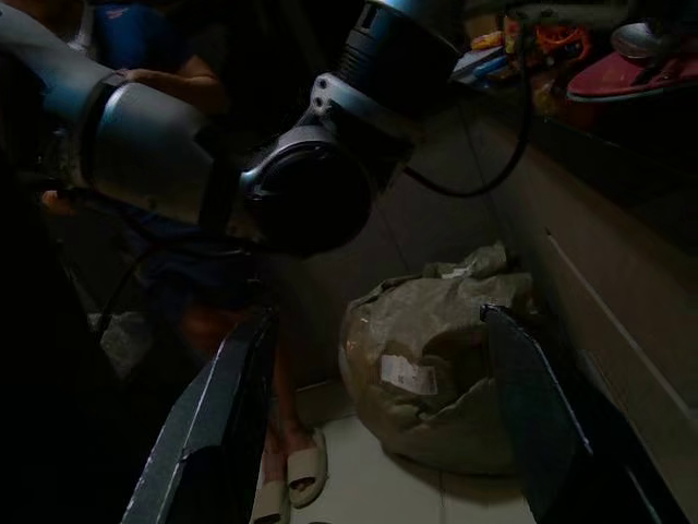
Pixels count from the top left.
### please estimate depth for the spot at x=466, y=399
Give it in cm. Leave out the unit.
84.6

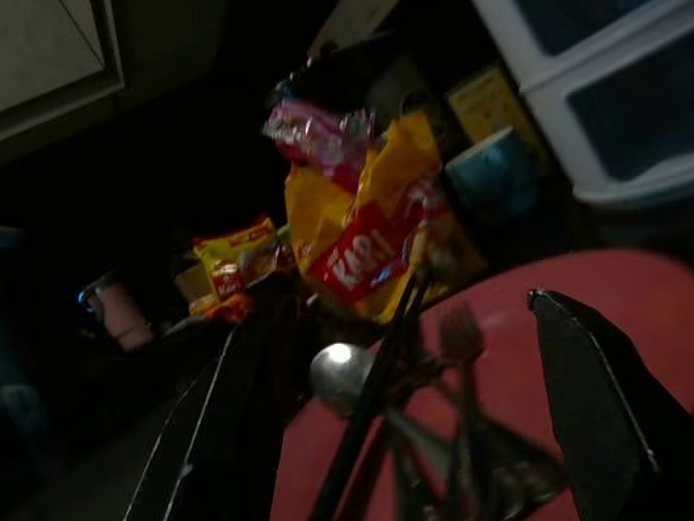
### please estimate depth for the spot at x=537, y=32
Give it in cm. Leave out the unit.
35.9

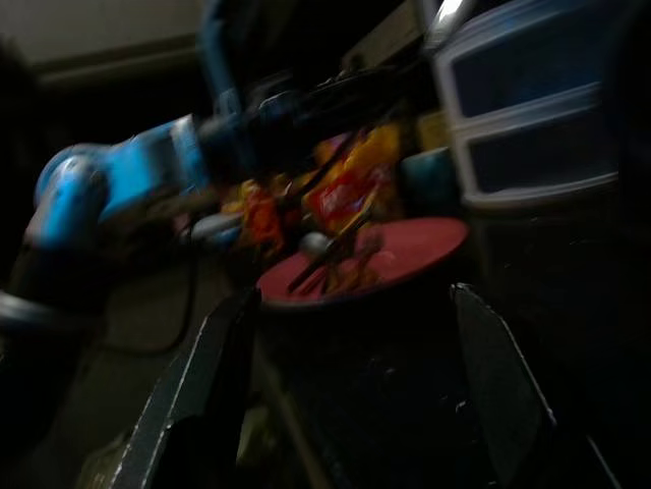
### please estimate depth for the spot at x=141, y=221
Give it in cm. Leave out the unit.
26.6

